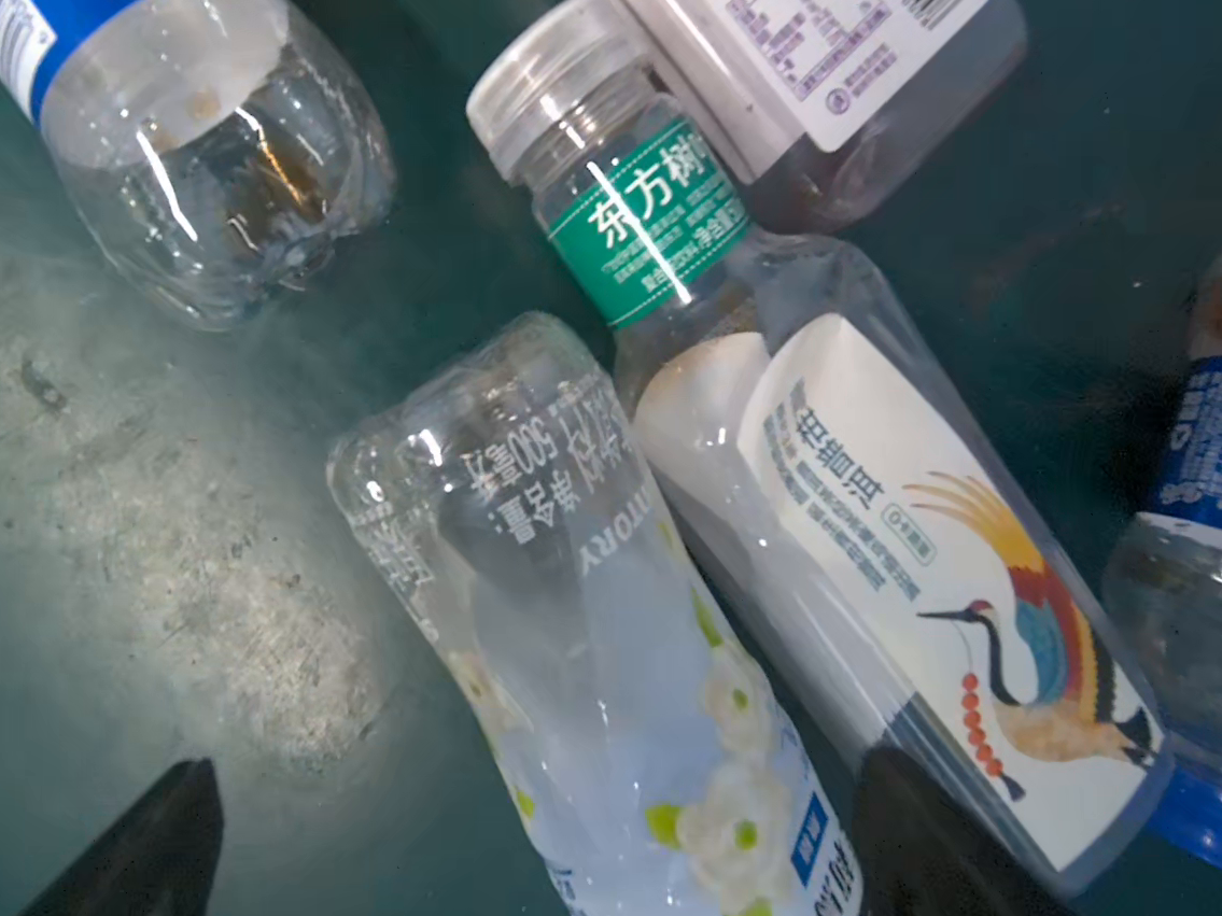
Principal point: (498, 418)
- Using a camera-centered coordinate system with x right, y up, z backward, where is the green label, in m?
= (0.030, 0.031, -0.148)
